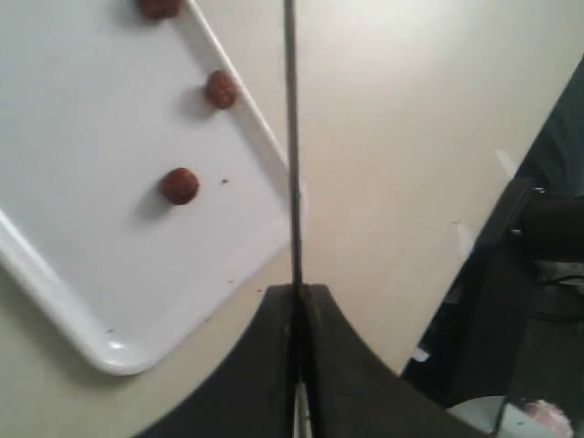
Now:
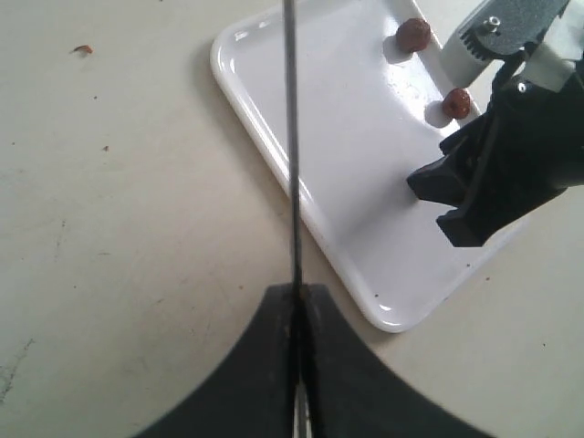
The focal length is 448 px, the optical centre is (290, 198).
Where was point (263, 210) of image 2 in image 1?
out of view
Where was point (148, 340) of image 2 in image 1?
out of view
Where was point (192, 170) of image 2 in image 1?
out of view
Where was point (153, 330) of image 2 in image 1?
out of view
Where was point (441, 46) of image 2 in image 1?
[203, 14]
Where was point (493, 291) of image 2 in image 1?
hidden
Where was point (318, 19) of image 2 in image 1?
out of view
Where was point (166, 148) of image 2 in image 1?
out of view
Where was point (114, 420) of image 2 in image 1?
out of view
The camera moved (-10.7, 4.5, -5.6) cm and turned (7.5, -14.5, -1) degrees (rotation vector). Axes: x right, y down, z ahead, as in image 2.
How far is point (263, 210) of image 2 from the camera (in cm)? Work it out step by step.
Match in image 1: out of view, so can't triangulate
Depth ≈ 32.1 cm
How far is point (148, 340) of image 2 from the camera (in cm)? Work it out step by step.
Match in image 1: out of view, so can't triangulate
Depth ≈ 28.2 cm
